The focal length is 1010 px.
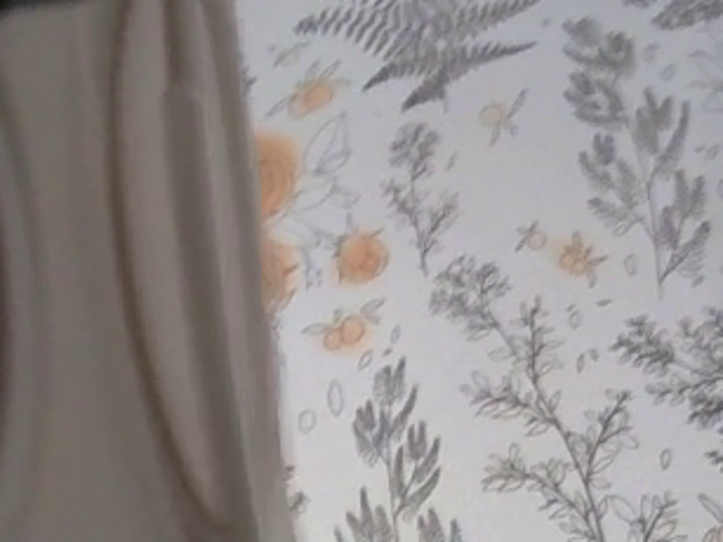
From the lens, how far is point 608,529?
0.873 ft

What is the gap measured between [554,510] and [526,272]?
2.97 inches

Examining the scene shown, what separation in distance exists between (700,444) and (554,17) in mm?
161

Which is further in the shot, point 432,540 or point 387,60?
point 387,60

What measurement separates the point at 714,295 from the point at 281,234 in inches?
5.69

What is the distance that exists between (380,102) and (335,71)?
0.025 metres

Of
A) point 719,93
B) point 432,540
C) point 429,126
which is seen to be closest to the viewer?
point 432,540

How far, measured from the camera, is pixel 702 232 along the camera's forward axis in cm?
29.7

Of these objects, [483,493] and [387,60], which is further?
[387,60]

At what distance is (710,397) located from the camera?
274 millimetres

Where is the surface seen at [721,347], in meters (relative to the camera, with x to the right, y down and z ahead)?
(0.101, 0.022, 0.279)

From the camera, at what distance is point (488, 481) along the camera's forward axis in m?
0.283

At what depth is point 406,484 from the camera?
29.2 centimetres

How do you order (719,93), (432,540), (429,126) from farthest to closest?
(429,126)
(719,93)
(432,540)

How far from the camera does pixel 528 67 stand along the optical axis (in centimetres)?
34.8

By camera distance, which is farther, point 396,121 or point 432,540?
point 396,121

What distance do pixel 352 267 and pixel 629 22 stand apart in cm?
12.5

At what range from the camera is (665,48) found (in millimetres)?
332

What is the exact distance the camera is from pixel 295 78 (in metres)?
0.381

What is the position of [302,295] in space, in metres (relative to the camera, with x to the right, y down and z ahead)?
(-0.019, 0.009, 0.335)

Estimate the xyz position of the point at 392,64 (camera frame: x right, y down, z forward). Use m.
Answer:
(0.011, -0.074, 0.369)

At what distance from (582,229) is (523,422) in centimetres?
6.5

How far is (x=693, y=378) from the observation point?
10.94 inches
